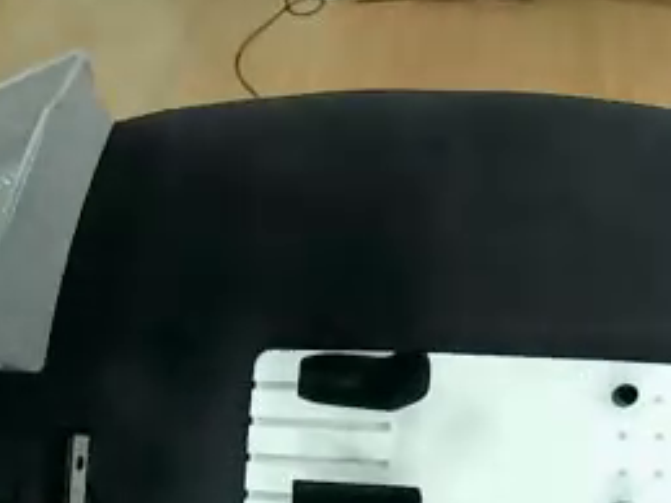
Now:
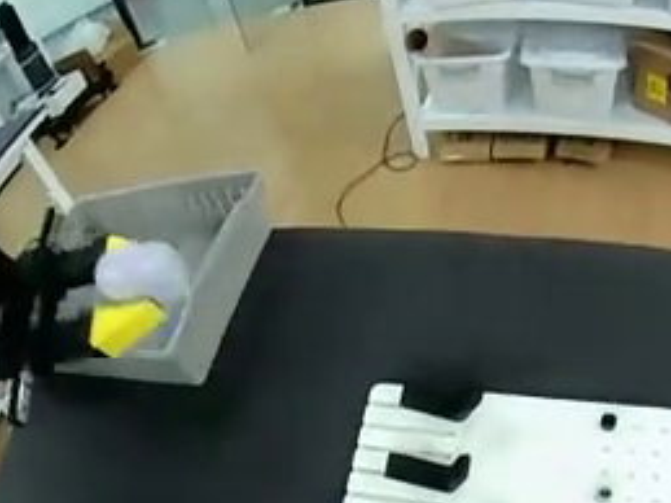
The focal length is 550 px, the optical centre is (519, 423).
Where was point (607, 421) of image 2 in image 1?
[622, 394]
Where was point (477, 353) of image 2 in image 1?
[415, 291]
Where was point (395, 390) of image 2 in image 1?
[292, 360]
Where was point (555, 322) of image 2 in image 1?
[530, 228]
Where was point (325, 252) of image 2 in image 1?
[188, 148]
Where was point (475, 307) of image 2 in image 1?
[404, 209]
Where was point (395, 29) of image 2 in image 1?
out of view
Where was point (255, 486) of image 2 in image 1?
out of view
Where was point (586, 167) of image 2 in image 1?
out of view
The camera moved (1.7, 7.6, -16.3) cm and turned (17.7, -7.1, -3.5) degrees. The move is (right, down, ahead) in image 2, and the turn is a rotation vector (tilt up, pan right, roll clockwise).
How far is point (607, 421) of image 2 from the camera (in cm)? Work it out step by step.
Match in image 1: (622, 394)
Lens distortion: small
Without the rotation = (622, 394) rotated by (-17.7, 7.1, 3.5) degrees = (696, 578)
Shift in y = 578 - 421 = 157 px
Pixels from centre = 578 - 423 = 155 px
Depth = (focal length * move down - pixels from centre * move ahead) / shift = (550 * 7.6 - 155 * (-16.3)) / 157 = (4180 - (-2526.5)) / 157 = 6706.5 / 157 = 42.7 cm
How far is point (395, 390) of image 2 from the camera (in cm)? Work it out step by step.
Match in image 1: (292, 360)
Lens distortion: too large to triangulate
Depth by eye ~ 45.1 cm
